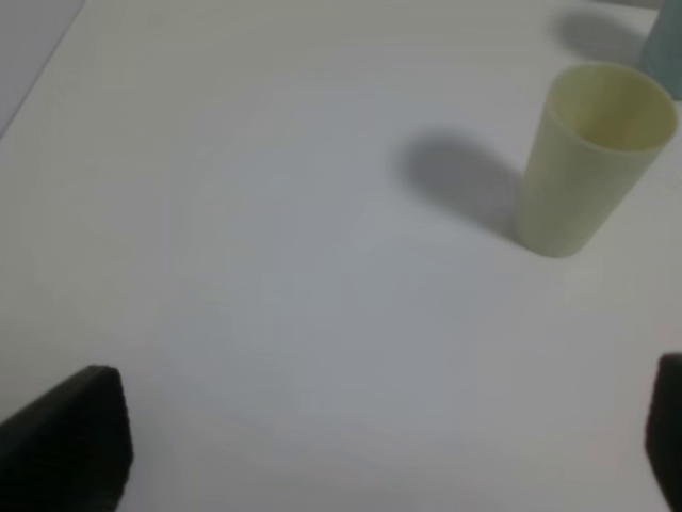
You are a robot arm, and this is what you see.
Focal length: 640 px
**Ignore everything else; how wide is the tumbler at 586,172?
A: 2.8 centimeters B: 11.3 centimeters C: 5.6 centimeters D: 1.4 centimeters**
C

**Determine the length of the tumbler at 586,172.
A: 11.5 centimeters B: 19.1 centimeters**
A

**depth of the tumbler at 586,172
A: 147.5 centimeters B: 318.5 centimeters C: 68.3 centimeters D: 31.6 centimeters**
D

